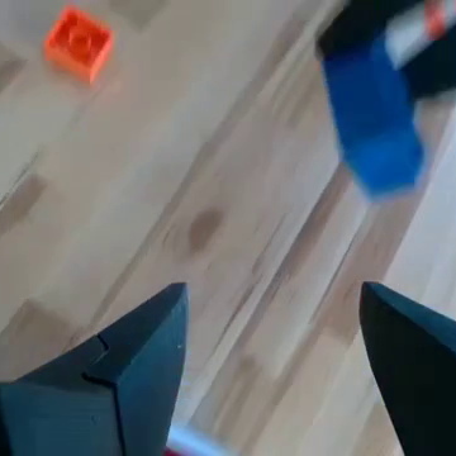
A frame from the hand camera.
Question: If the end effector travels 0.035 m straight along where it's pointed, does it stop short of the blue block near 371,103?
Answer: Yes.

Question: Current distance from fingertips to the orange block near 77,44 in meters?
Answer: Looks like 0.232 m.

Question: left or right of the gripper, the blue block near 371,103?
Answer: Looks like right.

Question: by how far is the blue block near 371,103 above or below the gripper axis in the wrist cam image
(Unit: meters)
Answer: Move 0.045 m up.

